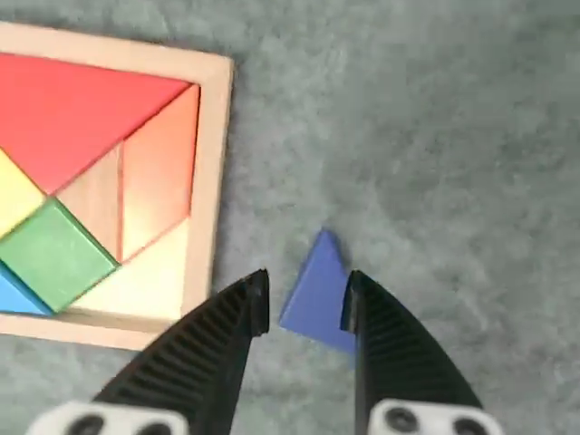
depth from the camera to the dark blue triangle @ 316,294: 17.7 cm
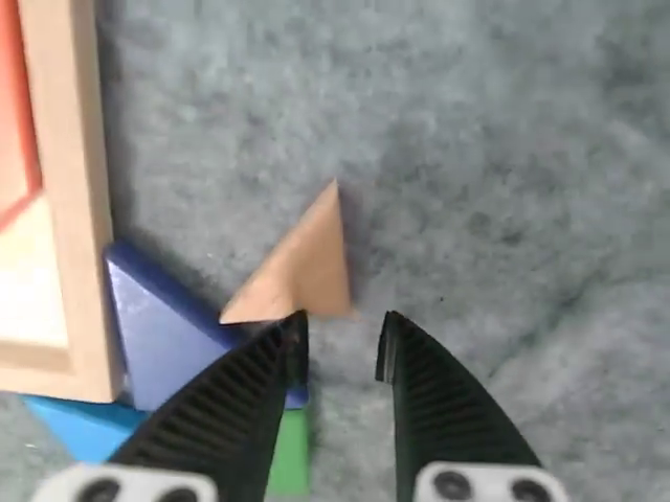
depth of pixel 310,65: 9.8 cm
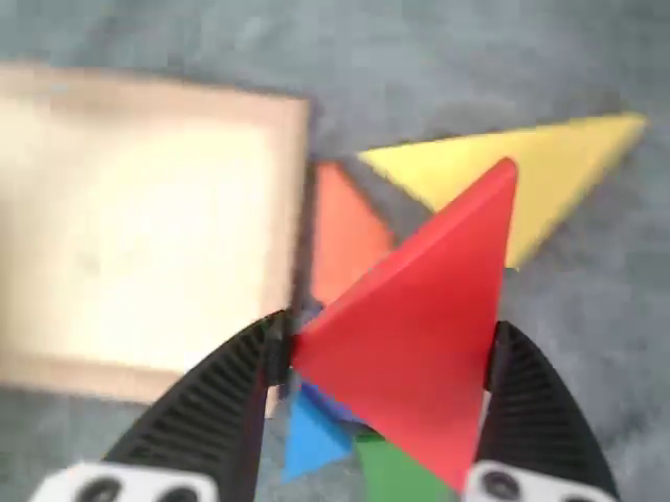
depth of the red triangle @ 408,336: 11.6 cm
